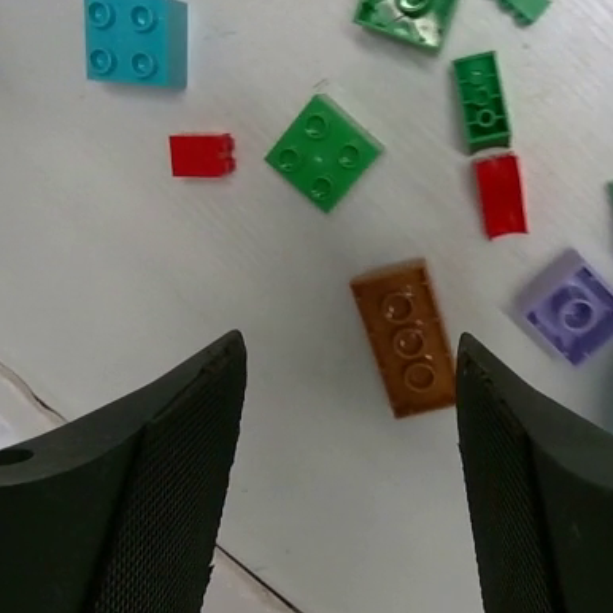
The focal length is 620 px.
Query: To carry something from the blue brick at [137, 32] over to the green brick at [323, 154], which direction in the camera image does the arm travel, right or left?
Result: right
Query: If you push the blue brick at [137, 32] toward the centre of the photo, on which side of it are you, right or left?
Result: left
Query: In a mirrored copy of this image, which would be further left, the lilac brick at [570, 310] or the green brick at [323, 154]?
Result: the lilac brick
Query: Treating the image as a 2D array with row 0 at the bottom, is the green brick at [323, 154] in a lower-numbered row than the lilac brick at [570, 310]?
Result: no
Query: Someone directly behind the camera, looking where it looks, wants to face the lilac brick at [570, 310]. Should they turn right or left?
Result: right
